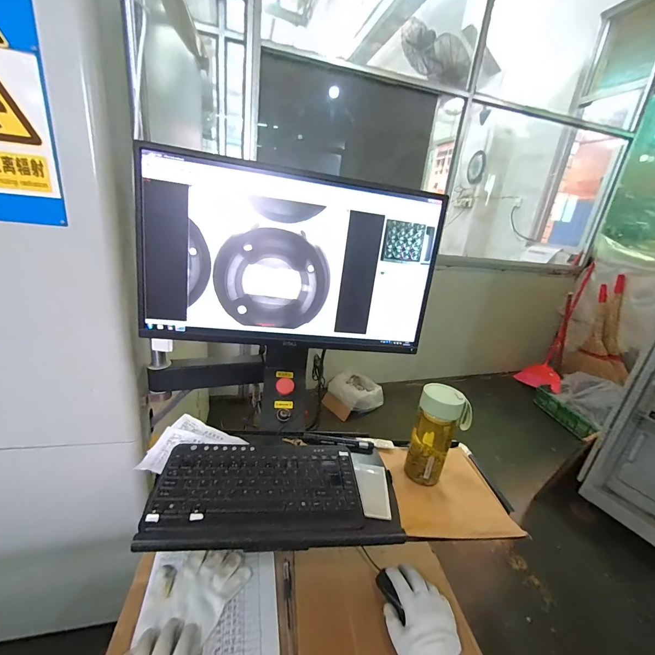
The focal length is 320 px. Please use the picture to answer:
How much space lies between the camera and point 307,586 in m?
0.561

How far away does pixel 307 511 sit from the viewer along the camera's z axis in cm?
47.6

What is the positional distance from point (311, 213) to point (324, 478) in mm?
465

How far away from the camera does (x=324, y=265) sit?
23.75 inches

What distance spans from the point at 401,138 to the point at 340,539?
2.626 m

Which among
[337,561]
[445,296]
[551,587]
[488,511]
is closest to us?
[488,511]

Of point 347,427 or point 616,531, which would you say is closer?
point 616,531

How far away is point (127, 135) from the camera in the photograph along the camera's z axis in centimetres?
57.2

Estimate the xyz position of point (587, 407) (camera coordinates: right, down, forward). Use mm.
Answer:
(1794, 554, 2160)

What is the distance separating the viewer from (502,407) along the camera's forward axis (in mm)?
2209

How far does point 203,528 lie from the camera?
0.436 meters

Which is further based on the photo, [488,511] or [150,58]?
[150,58]

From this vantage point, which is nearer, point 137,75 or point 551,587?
point 137,75

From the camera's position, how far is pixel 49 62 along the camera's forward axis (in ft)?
1.569

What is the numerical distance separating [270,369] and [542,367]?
243.8 centimetres

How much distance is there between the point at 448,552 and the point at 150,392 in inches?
49.86

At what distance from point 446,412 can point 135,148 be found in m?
0.672

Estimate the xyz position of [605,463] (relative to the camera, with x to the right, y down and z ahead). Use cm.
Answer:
(122.1, 59.5, 137.5)

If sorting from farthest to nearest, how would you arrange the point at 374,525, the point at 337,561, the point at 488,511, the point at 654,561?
1. the point at 654,561
2. the point at 337,561
3. the point at 488,511
4. the point at 374,525

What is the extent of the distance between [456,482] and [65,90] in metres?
0.950

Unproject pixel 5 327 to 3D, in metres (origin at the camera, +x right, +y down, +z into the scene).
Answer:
(-0.735, 0.000, 0.727)

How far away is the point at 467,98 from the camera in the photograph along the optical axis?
1.845 meters

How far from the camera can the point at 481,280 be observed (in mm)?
2407
